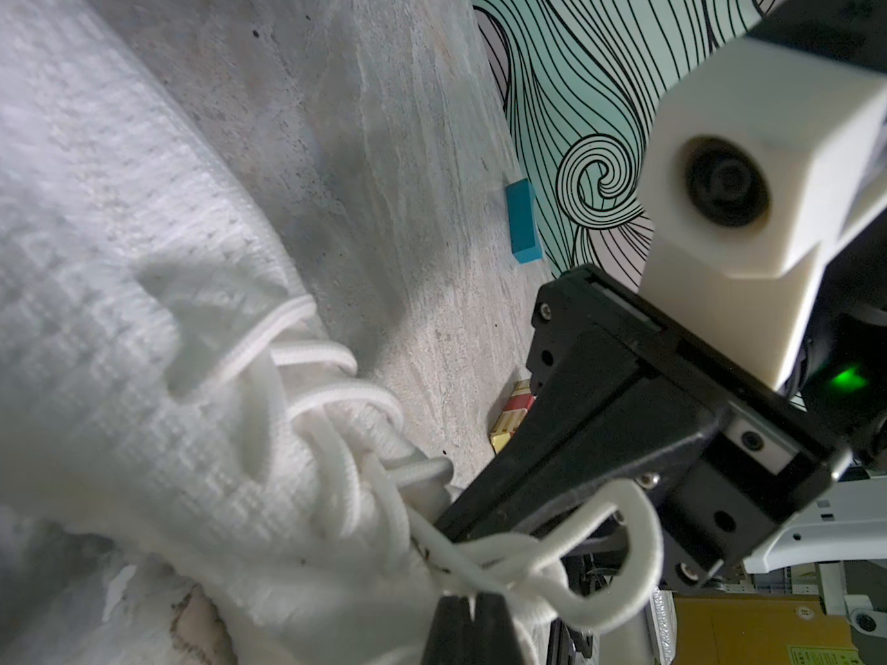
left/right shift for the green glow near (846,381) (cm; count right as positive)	16.9
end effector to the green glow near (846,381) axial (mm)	110
